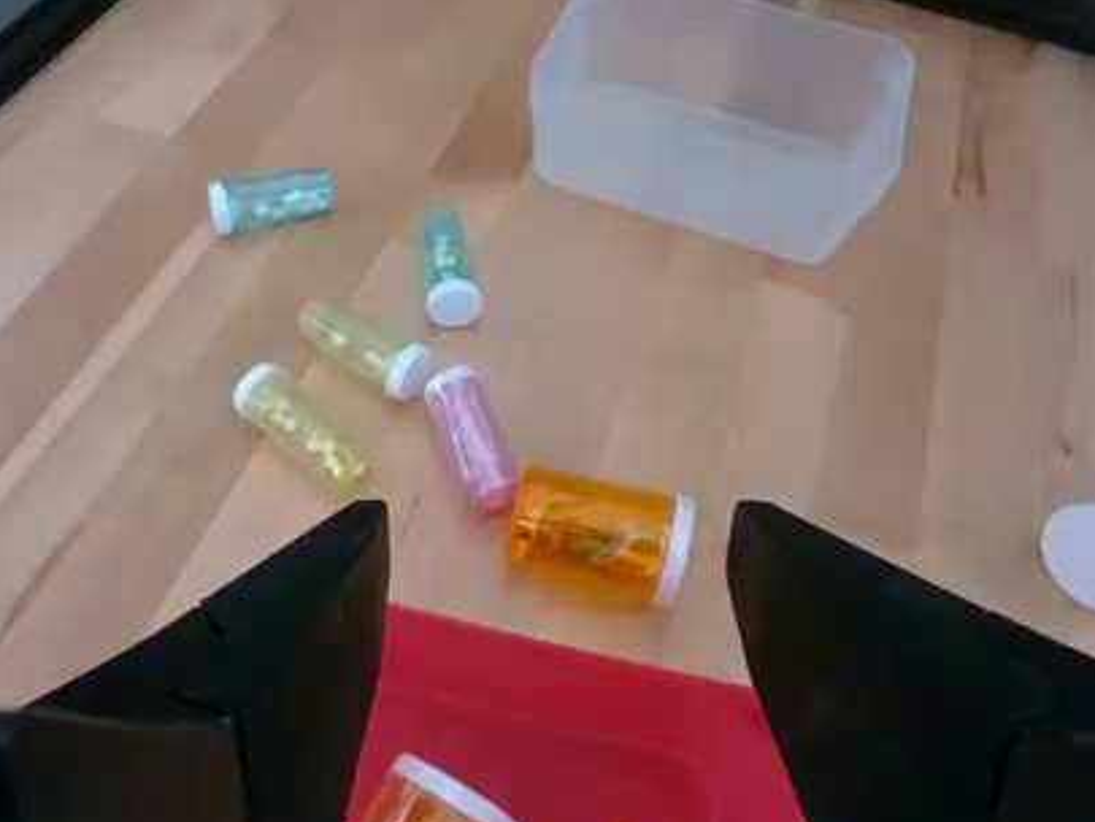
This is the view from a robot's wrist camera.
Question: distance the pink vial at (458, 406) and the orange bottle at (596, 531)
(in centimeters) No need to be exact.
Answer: Approx. 8 cm

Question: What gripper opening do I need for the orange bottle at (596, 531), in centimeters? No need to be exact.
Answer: Approx. 7 cm

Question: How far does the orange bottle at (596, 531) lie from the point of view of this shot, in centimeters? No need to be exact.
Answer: Approx. 33 cm

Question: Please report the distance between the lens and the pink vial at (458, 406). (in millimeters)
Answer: Approx. 376 mm

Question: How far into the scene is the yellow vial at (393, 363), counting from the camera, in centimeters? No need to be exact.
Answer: Approx. 39 cm

